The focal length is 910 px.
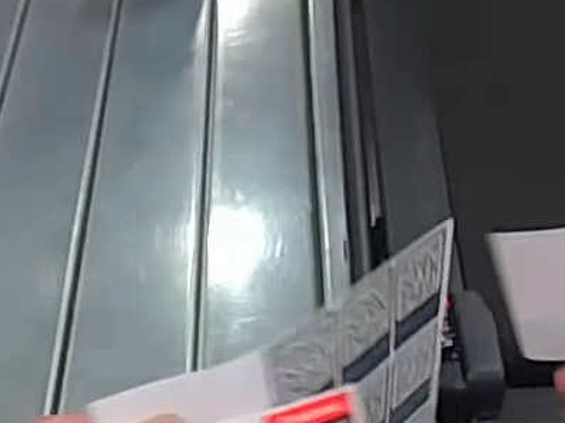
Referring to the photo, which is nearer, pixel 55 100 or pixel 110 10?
pixel 55 100

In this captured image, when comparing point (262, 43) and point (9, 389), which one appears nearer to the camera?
point (9, 389)

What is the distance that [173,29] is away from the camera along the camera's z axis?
0.97m

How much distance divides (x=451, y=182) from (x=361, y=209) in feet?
1.69

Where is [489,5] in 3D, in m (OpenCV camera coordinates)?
(0.271, -0.271, 1.178)

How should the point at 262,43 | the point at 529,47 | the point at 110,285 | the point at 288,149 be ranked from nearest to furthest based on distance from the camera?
1. the point at 110,285
2. the point at 288,149
3. the point at 262,43
4. the point at 529,47

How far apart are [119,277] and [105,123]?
185 millimetres

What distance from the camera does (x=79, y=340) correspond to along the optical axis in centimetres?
72.1

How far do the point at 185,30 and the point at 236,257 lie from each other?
0.32m

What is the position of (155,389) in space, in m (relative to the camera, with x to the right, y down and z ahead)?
(-0.045, 0.063, 0.326)

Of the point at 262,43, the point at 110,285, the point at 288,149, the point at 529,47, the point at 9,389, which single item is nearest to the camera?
the point at 9,389

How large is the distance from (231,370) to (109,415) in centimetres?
4.5

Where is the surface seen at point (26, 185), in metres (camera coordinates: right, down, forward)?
(-0.231, -0.024, 0.832)

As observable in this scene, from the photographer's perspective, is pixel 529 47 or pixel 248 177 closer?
pixel 248 177

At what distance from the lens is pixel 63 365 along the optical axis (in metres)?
0.71

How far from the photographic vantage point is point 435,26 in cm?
121.6

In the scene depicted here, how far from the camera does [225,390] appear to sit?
32.9 cm

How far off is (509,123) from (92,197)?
0.58m

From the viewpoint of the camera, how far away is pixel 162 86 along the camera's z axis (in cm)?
91.4

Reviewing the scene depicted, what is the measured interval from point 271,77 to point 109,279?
277 millimetres

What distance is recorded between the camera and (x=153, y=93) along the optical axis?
90.7 cm

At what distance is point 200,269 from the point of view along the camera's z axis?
0.77m

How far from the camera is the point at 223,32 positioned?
967 mm
